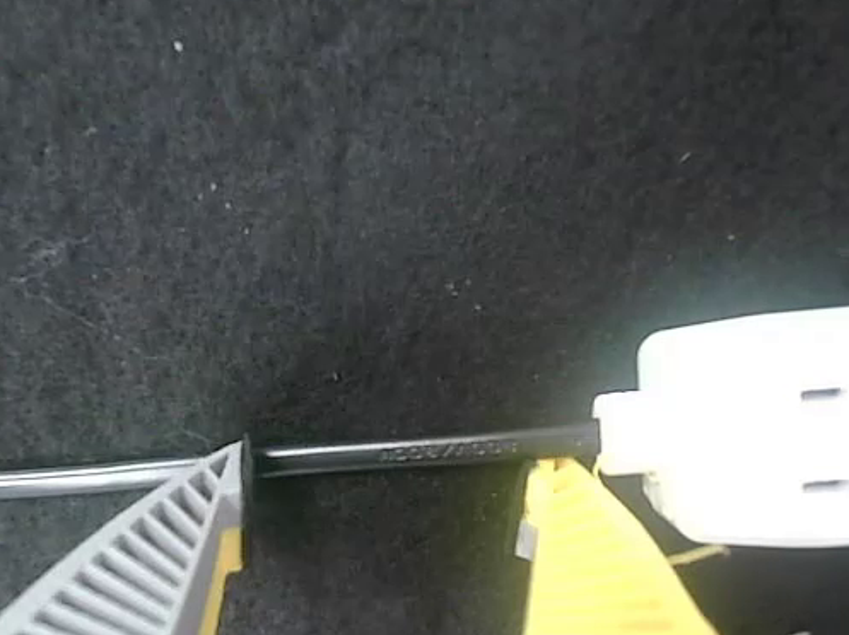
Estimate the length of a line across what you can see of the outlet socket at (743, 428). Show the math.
True size ≈ 2.9 cm
Opposite edges: (743, 318), (743, 545)
Size in the image = 545 − 318 = 227 px
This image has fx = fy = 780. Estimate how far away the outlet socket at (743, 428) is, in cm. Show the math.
Distance from the camera = focal length × true size / size in the image = 780 × 2.9 / 227 = 10.0 cm
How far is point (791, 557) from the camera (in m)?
0.120
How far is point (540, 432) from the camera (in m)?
0.118
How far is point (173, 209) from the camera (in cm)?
11.8
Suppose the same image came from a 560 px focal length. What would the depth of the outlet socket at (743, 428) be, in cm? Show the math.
Distance from the camera = focal length × true size / size in the image = 560 × 2.9 / 227 = 7.2 cm
